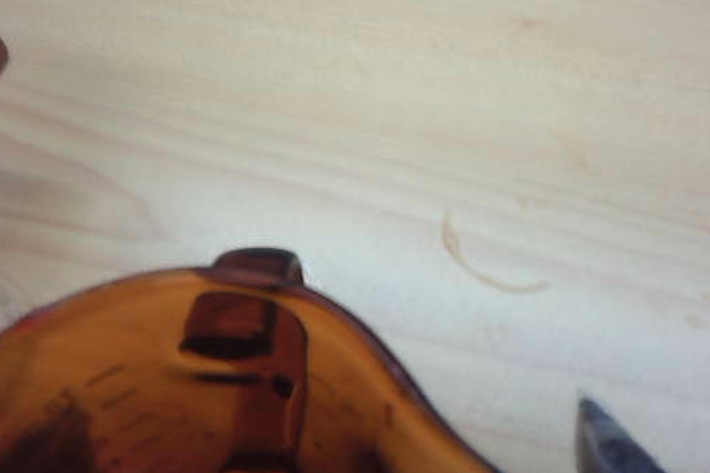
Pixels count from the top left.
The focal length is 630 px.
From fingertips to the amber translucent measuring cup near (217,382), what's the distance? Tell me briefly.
Right now, the amber translucent measuring cup near (217,382) is 2.0 centimeters from the gripper tips.
